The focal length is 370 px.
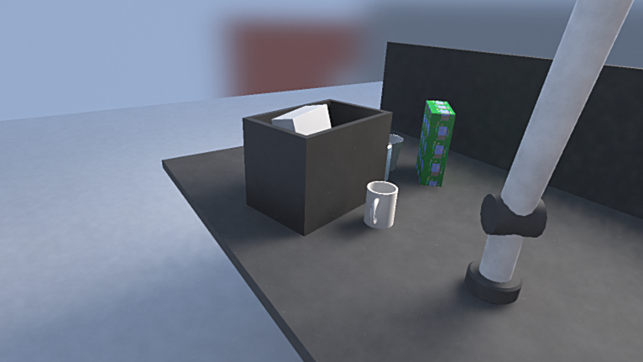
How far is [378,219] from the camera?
2.733 feet

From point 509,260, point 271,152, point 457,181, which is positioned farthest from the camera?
point 457,181

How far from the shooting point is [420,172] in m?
1.068

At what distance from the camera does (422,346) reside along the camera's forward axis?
55.0 cm

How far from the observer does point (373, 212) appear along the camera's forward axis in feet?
2.593

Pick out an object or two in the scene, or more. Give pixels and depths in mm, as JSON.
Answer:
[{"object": "box", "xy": [435, 143], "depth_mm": 1013}, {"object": "mug", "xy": [380, 204], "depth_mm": 817}]

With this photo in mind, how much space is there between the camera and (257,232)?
80.5 centimetres

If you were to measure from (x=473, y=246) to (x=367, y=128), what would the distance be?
13.29 inches

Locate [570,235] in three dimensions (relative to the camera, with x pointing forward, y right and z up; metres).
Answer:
(0.854, 0.547, -0.120)

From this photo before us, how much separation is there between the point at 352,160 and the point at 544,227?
39.3 centimetres

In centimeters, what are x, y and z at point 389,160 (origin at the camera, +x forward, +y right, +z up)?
(104.5, 18.6, 5.6)

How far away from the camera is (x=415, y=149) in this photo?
1.345 metres

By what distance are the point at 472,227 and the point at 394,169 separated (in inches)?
13.54

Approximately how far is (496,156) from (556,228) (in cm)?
41.5

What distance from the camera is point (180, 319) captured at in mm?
1513

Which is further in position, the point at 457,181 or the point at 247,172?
the point at 457,181

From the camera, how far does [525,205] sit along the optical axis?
57.0cm

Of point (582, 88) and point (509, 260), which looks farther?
point (509, 260)
